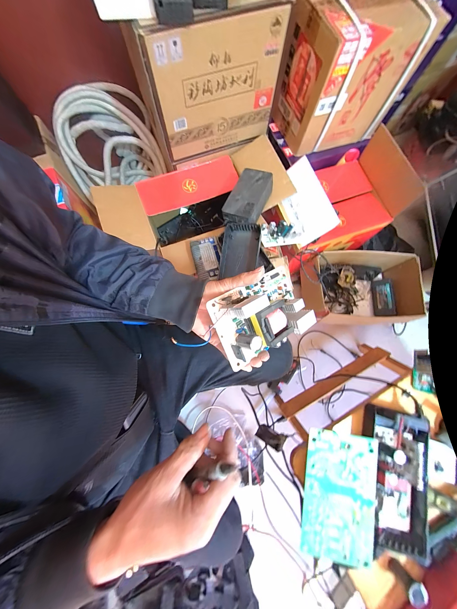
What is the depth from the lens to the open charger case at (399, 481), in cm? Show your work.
Edges: (396, 411), (393, 552)
Real span parallel to the image plane ≈ 20.3 cm
Span in the image = √((396 − 393)² + (552 − 411)²) = 141 px
Focal length ≈ 210 px
Distance = focal length × real span / span in the image = 210 × 20.3 / 141 = 30.2 cm
